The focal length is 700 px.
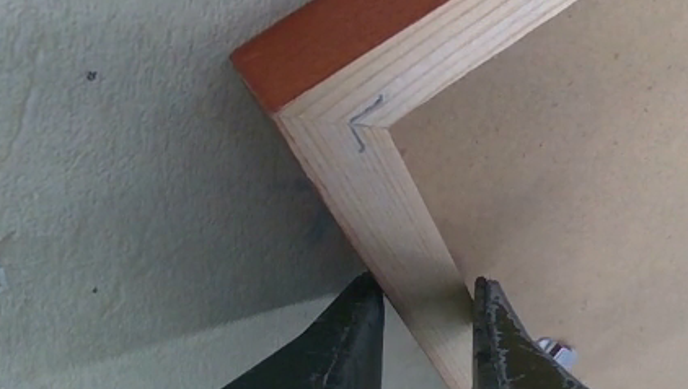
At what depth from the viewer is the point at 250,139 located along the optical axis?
0.390 ft

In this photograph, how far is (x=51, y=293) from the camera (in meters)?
0.122

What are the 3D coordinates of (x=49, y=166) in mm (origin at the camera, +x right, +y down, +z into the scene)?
(-41, -4, 108)

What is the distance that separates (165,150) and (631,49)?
0.289 ft

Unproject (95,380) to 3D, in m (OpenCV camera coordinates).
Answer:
(-0.044, 0.034, 0.137)

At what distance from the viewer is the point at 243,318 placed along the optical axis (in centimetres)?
14.4

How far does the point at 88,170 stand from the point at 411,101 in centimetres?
4.9

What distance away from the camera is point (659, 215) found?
6.83 inches

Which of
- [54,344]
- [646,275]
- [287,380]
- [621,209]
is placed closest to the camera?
[287,380]

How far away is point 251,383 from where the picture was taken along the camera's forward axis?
0.288 feet

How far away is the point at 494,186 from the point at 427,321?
3.1 cm

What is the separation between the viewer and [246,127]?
0.385ft

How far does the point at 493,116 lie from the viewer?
0.409 feet

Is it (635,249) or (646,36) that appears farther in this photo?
(635,249)

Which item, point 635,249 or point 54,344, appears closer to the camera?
point 54,344

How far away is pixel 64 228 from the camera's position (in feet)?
0.379

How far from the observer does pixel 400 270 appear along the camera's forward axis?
0.128 meters

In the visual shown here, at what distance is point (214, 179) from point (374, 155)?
29 mm

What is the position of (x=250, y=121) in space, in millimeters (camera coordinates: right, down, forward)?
(-14, -12, 117)

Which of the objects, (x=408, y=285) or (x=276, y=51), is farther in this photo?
(x=408, y=285)

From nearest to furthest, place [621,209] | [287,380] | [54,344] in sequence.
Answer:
[287,380] < [54,344] < [621,209]
